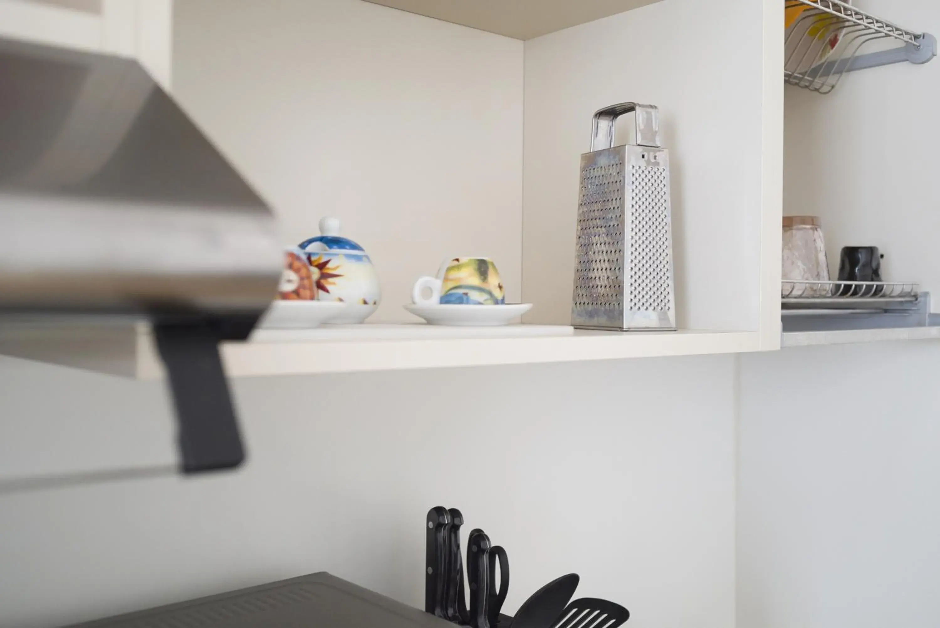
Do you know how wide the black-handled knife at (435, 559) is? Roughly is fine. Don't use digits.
Two centimetres.
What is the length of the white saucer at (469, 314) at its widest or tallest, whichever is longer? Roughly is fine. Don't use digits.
Twelve centimetres.
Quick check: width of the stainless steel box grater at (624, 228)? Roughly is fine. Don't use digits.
Eleven centimetres.
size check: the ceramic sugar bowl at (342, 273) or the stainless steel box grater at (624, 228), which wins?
The stainless steel box grater.
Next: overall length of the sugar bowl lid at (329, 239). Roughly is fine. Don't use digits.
Six centimetres.
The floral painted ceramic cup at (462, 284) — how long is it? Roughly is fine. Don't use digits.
Nine centimetres.
